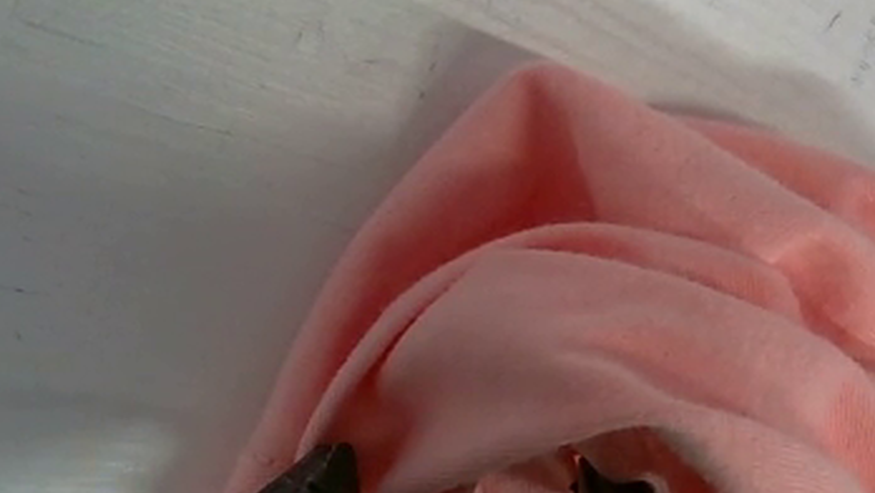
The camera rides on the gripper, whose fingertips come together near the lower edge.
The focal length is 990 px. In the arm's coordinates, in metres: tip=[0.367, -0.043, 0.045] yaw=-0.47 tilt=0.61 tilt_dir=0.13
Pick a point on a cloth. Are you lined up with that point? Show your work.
Cloth: pixel (722, 313)
Spot straight below the gripper: (463, 472)
Offset right in the image ~ 0.031 m
Offset up in the image ~ 0.027 m
Image right, in the arm's axes = (cos(yaw), sin(yaw)) = (cos(-0.47), sin(-0.47)) = (0.892, -0.453)
Image up, in the arm's axes = (-sin(yaw), cos(yaw)) = (0.453, 0.892)
Move = offset right * image right + offset up * image up = 0.031 * (0.892, -0.453) + 0.027 * (0.453, 0.892) = (0.040, 0.010) m
Goal = tip + move = (0.367, -0.043) + (0.040, 0.010) = (0.407, -0.033) m
Length of the move = sqrt(0.040**2 + 0.010**2) = 0.041 m
Lined up (within 0.02 m)? 0.041 >= 0.02, so no
